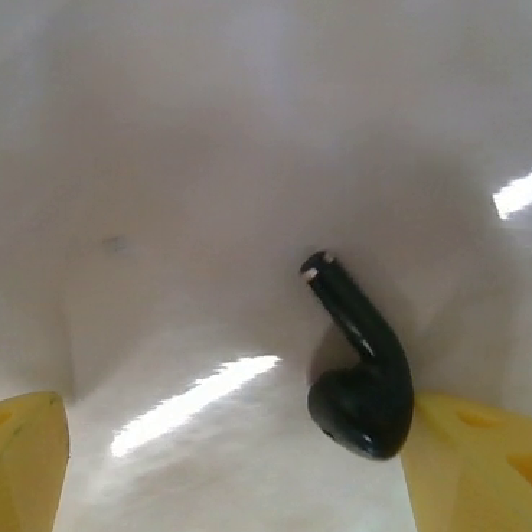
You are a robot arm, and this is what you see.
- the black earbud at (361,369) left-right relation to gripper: right
